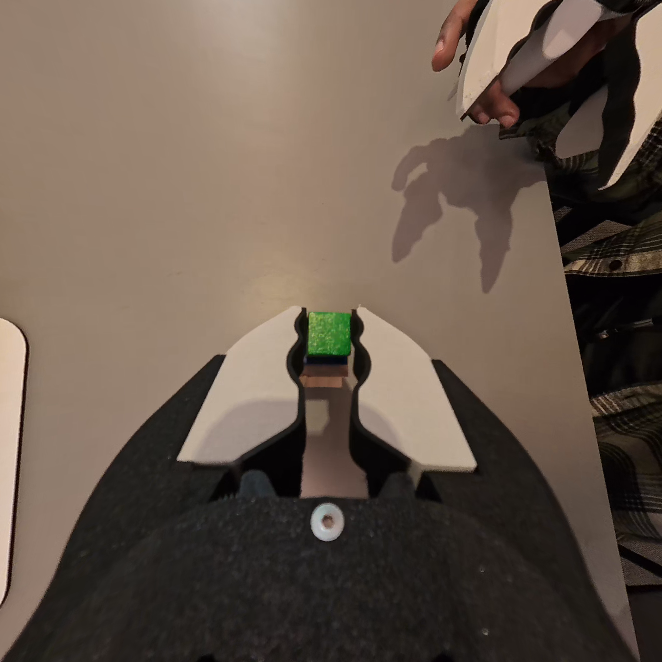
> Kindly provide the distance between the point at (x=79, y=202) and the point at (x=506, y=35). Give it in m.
0.333
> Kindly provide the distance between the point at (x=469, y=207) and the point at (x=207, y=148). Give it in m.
0.280
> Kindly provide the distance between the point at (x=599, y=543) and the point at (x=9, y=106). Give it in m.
0.688
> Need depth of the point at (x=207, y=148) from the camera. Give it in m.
0.273
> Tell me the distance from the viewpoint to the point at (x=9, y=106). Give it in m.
0.252
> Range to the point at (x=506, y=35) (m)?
0.139
